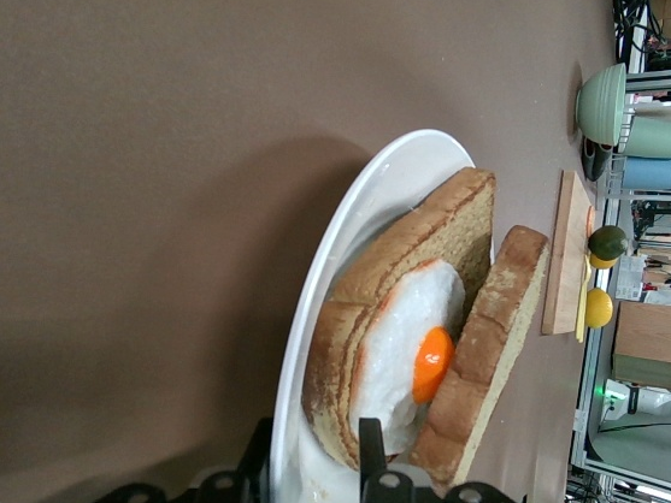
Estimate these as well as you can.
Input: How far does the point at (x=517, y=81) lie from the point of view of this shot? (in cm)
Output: 42.7 cm
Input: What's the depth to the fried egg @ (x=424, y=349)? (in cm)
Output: 19.9 cm
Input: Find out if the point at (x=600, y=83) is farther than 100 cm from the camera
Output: no
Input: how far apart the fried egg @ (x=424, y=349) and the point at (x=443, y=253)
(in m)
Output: 0.047 m
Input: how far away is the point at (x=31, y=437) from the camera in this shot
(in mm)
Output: 111 mm
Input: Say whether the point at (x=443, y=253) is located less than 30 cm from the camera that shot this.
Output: yes
